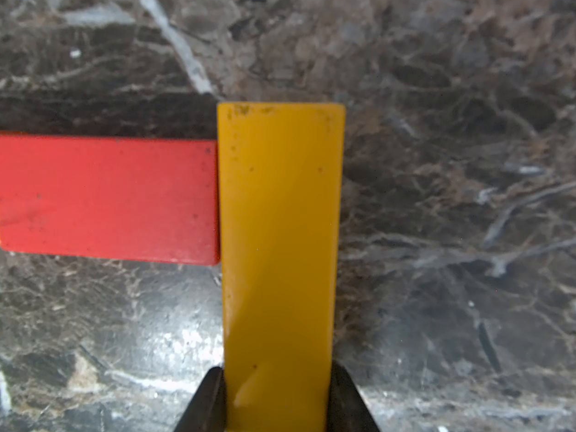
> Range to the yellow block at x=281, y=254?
approximately 7.7 centimetres
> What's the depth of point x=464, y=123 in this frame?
approximately 8.2 centimetres
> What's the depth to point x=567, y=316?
approximately 9.4 centimetres
